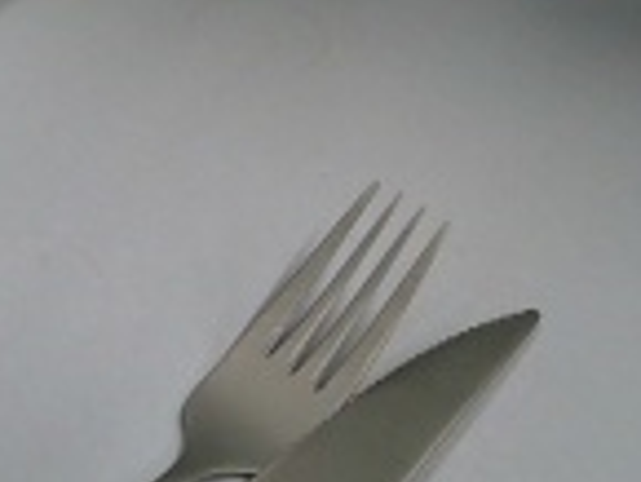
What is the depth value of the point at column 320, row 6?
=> approximately 0.30 m
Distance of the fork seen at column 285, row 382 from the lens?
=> approximately 0.18 m
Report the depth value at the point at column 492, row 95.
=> approximately 0.28 m
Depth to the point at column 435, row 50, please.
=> approximately 0.29 m
